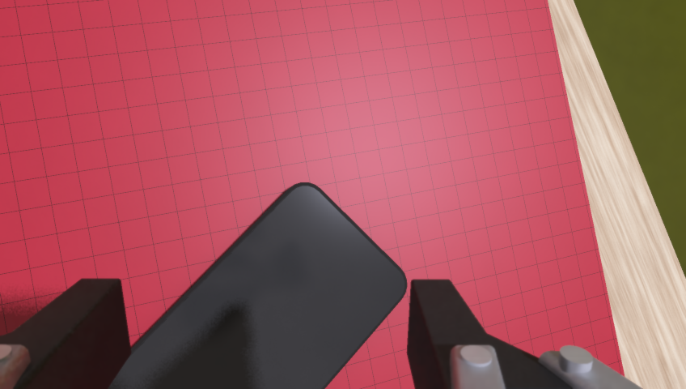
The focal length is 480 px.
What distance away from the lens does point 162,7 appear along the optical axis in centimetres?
22.3

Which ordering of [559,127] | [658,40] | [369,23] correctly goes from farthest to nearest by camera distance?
[658,40]
[559,127]
[369,23]

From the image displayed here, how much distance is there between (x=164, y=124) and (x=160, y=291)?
0.08 meters

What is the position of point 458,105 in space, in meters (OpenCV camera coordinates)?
(0.062, -0.047, 0.254)

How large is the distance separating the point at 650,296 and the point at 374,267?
0.557ft

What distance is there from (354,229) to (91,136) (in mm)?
127

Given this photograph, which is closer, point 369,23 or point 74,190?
point 74,190

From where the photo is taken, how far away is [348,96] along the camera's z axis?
0.789 feet

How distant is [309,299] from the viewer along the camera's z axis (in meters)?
0.22

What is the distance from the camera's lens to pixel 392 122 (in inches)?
9.64

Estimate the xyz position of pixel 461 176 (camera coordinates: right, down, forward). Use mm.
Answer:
(63, -10, 251)

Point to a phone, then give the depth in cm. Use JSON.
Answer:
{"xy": [273, 305], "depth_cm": 21.8}

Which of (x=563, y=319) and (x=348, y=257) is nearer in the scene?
(x=348, y=257)

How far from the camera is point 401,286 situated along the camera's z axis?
0.23 meters

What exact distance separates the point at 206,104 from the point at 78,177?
6.5 centimetres

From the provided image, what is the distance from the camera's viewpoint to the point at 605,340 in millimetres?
264

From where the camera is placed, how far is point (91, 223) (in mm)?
211

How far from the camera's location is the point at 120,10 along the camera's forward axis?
21.9cm
